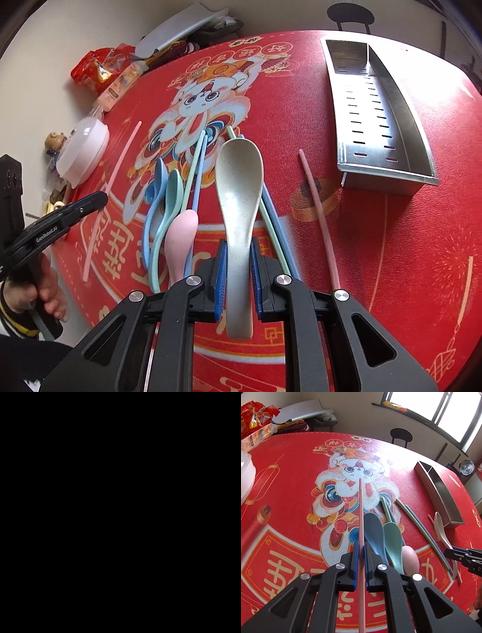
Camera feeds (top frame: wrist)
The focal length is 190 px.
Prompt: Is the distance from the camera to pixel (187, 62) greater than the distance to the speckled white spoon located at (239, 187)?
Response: yes

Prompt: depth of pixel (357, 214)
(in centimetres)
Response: 14.0 cm or so.

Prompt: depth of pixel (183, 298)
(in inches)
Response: 2.6 in, roughly.

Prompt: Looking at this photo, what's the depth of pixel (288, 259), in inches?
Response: Pixel (288, 259) sits about 5.7 in away.

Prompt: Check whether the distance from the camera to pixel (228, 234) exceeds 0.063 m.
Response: yes

